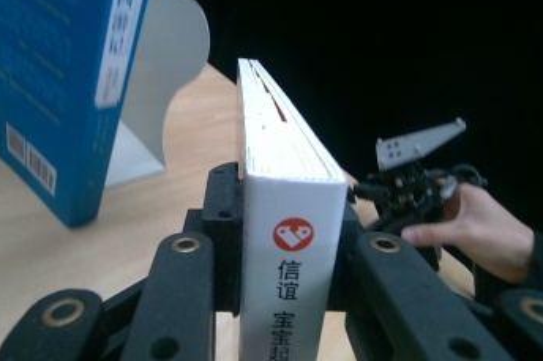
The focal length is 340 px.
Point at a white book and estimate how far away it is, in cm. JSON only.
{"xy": [294, 177], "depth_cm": 6.6}
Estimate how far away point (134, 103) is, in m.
0.394
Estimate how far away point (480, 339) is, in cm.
4.7
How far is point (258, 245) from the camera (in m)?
0.071
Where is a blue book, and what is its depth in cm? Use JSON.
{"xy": [38, 38], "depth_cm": 21.6}
